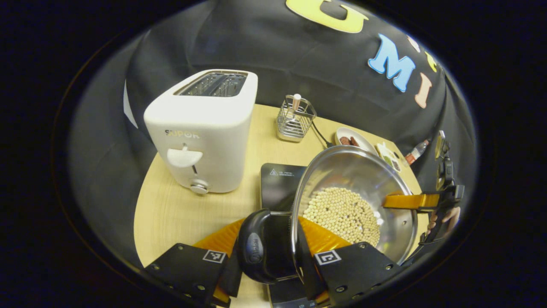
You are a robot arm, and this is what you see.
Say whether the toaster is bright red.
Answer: No.
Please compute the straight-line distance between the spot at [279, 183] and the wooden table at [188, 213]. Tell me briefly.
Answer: 172 millimetres or so.
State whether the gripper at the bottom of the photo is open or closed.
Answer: Closed around a black handle.
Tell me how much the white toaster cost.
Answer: Can't tell from the photo.
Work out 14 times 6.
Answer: 84.
